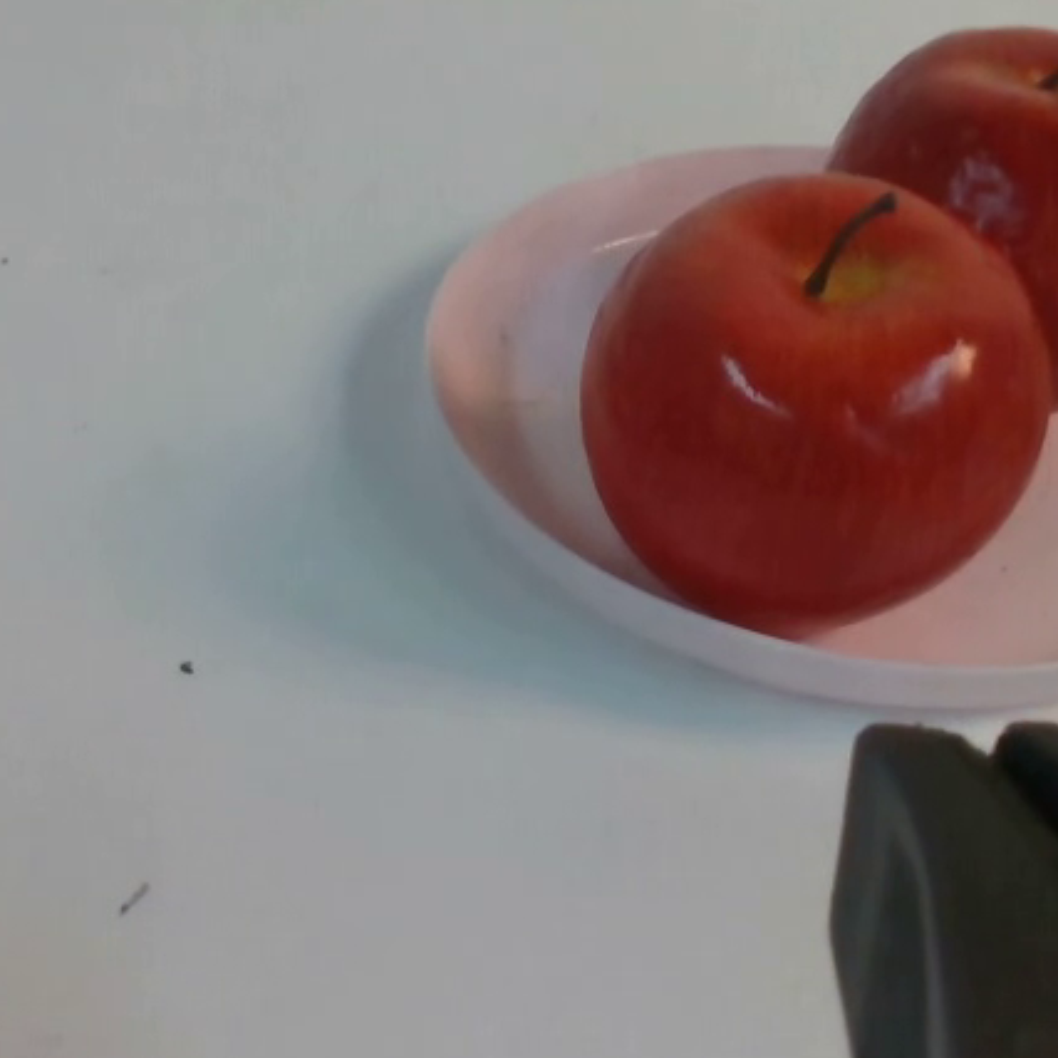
Input: How wide should I open the fingers to get around the apple at <813, 375>? [cm]
Output: about 7.6 cm
Input: What's the z-distance of the apple at <813, 375> from the camera? [cm]
Output: about 23.6 cm
